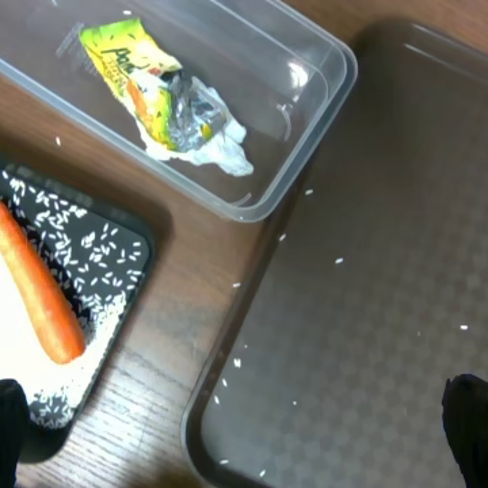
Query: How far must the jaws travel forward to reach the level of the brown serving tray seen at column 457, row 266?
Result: roughly 248 millimeters
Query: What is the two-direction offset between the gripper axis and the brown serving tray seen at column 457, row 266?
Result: 183 millimeters to the right, then 104 millimeters down
